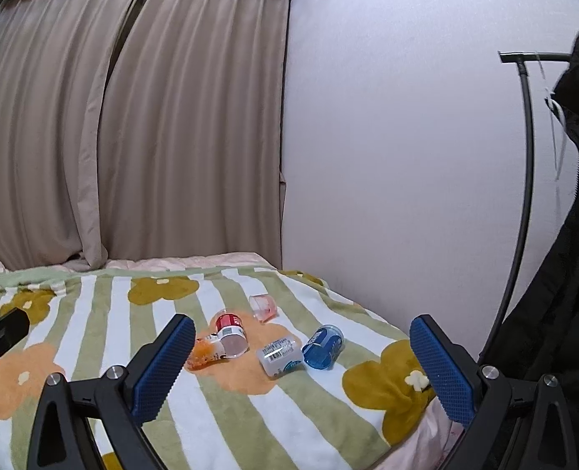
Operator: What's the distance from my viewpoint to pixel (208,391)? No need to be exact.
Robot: 37 cm.
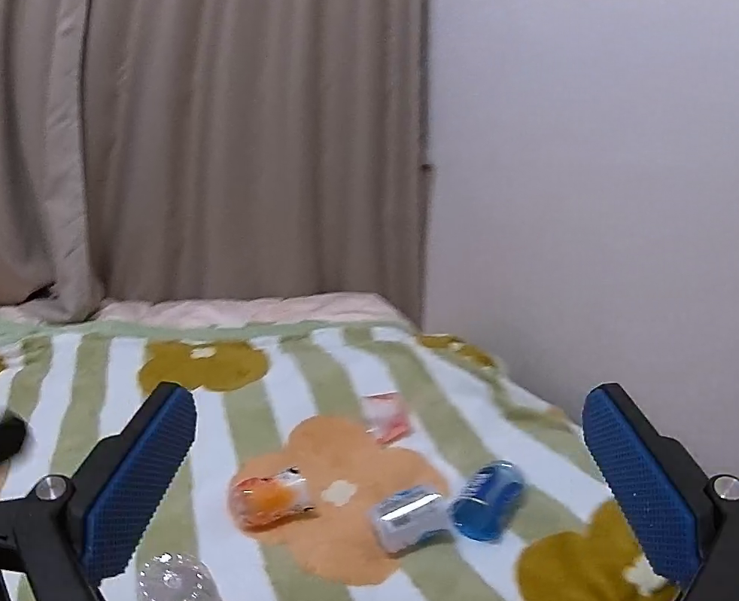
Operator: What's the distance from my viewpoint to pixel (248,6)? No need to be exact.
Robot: 104 cm.
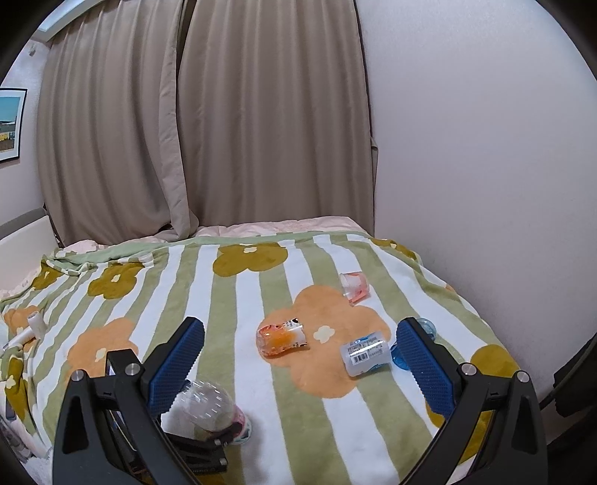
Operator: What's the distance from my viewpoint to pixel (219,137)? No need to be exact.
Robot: 97 cm.
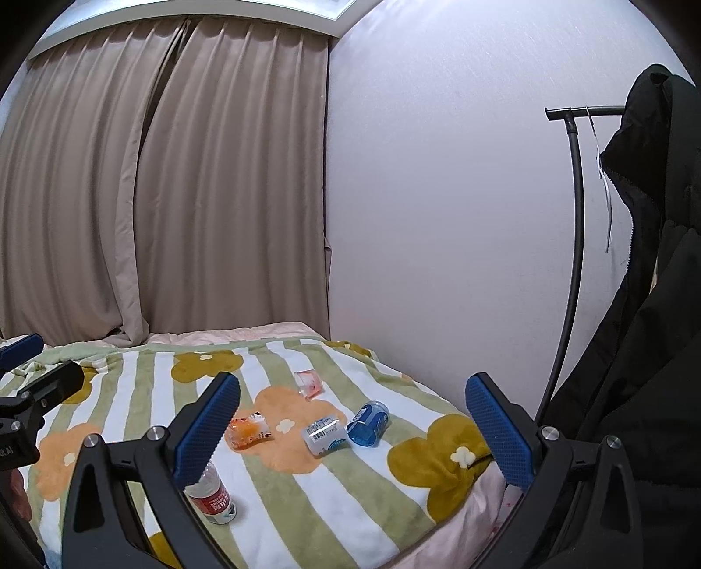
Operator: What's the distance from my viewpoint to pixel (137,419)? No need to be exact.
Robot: 45 cm.
